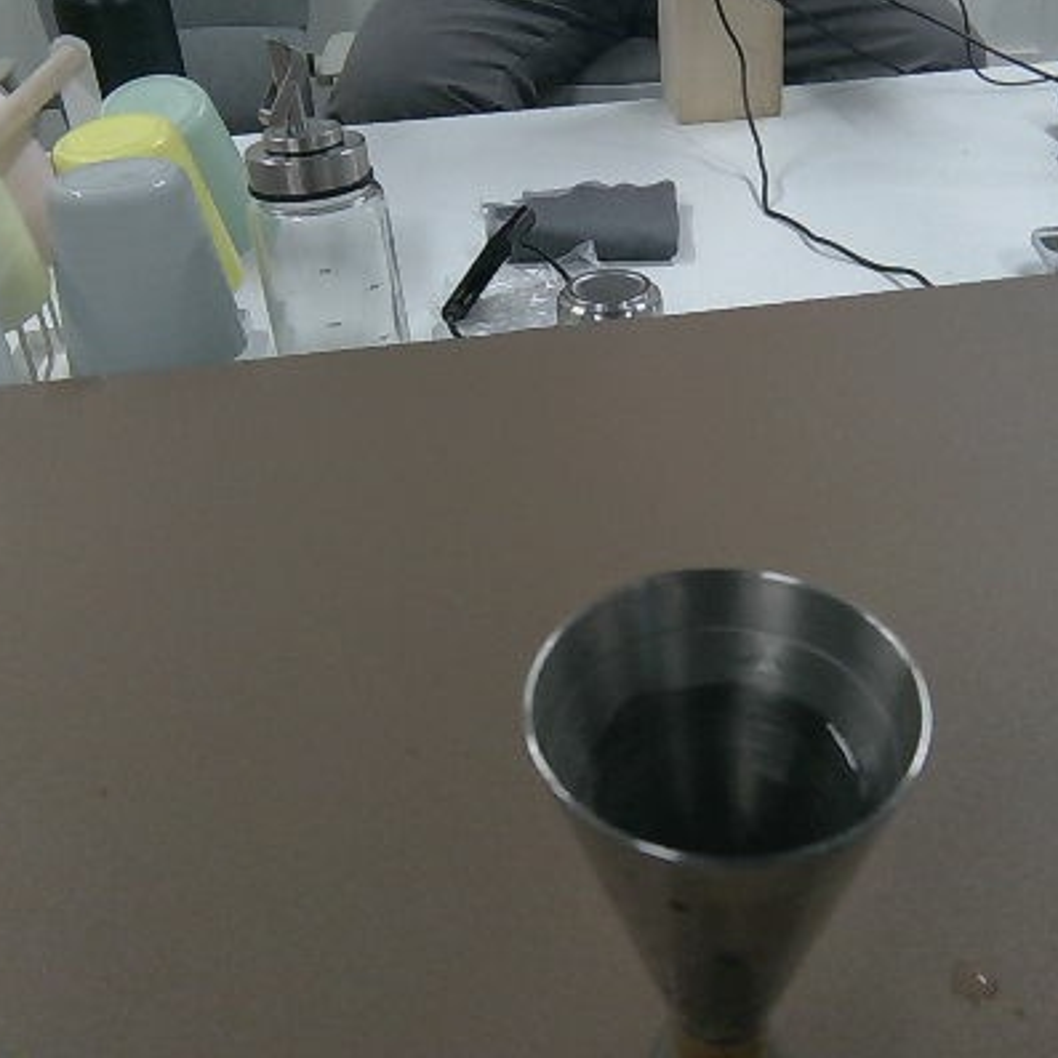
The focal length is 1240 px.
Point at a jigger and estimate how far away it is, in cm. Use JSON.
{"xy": [726, 718], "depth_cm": 17.0}
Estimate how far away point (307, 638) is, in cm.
33.7
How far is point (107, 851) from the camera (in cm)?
27.6
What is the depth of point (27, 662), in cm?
33.3
